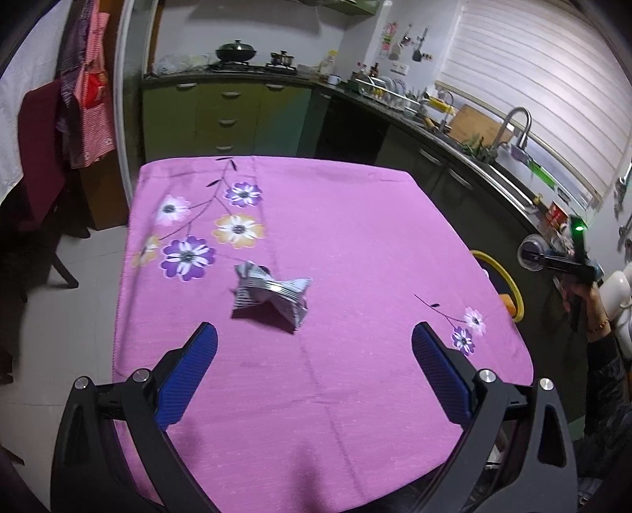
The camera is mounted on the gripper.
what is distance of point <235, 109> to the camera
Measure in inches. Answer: 56.3 in
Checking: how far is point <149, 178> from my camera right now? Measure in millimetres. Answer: 342 mm
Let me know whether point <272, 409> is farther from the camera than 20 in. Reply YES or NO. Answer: NO
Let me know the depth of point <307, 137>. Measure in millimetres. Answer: 1759 mm
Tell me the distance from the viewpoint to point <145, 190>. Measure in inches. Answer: 13.0 in
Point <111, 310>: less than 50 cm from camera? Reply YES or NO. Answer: NO
